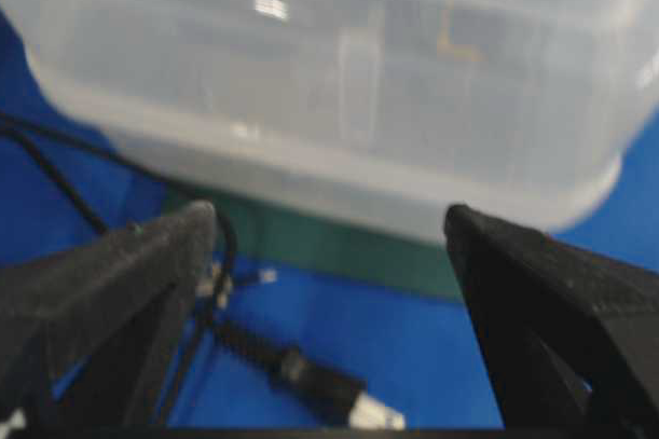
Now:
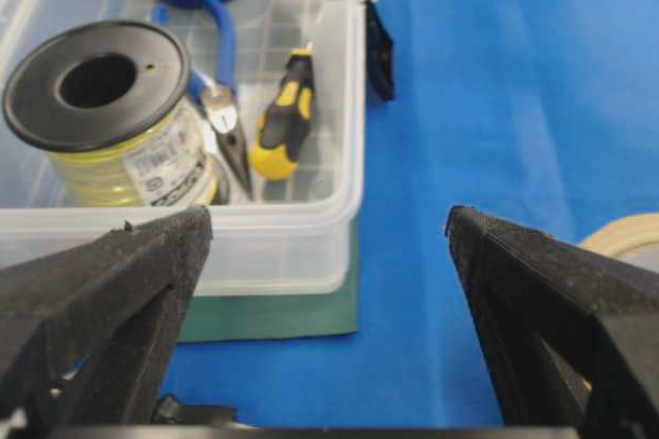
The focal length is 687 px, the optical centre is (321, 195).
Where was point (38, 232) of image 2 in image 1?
[174, 136]
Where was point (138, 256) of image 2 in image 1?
on the gripper
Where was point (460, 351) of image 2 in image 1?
hidden
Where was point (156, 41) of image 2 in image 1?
out of view
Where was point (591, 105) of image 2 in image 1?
out of view
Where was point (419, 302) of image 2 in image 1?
hidden
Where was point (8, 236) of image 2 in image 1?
[135, 130]
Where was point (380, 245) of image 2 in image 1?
hidden
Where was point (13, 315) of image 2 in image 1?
on the gripper
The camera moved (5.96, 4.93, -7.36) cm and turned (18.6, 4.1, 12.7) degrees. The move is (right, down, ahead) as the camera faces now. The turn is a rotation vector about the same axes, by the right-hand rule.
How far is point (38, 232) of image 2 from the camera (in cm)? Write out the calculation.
Same point in image 1: (174, 136)
Lens distortion: small
Corrected for the turn = (174, 136) rotated by (-18.6, -4.1, -12.7) degrees = (131, 404)
Parallax in y = 404 - 232 = 172 px
Pixels from centre = 404 - 195 = 209 px
Depth = (focal length × move down - pixels from centre × move ahead) / parallax = (687 × 4.93 - 209 × (-7.36)) / 172 = (3386.91 - (-1538.24)) / 172 = 4925.15 / 172 = 28.6 cm
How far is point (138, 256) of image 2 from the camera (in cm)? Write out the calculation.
Same point in image 1: it moves with the camera, so can't triangulate
Depth by eye ≈ 12.2 cm
